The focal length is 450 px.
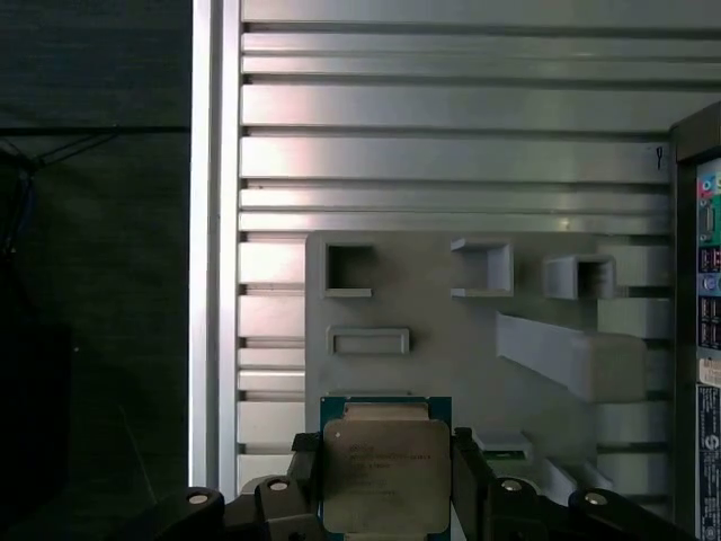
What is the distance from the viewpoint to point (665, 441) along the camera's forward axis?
13.35 inches

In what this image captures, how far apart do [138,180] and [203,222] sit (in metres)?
0.997

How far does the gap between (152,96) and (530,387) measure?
1237 millimetres

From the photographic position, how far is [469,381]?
0.331 meters

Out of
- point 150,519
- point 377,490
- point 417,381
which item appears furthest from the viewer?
point 417,381

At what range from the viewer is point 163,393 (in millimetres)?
1167

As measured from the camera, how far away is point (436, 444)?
0.491 feet

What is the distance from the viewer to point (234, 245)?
13.25 inches

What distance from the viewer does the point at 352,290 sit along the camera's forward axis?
291 millimetres

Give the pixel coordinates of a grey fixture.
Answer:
(429, 306)

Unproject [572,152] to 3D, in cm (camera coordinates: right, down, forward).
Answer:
(16.4, -9.4, 34.0)

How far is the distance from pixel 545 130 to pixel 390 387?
0.747 ft

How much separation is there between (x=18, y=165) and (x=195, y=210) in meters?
1.001

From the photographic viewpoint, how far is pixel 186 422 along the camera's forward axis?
3.835 ft

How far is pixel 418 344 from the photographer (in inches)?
13.01

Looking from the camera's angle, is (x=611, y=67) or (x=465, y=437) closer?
(x=465, y=437)

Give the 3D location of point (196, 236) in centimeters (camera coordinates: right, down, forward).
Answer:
(-12.2, -2.9, 33.6)

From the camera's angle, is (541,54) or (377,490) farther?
(541,54)
